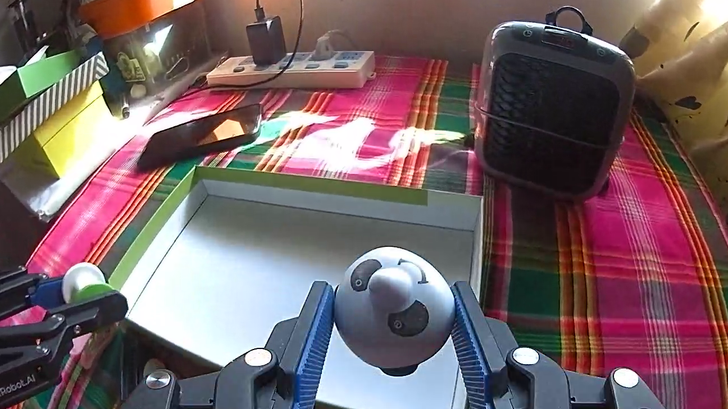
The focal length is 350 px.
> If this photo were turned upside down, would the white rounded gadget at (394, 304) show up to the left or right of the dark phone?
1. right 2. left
2
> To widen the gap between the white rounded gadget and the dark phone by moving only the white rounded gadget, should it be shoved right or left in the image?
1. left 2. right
2
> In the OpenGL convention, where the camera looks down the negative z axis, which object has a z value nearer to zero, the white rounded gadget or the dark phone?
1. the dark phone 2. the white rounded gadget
2
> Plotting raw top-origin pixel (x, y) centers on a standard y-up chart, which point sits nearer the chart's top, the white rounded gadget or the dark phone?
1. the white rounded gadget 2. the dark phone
1
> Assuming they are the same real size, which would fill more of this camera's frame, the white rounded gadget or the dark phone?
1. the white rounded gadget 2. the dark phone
1
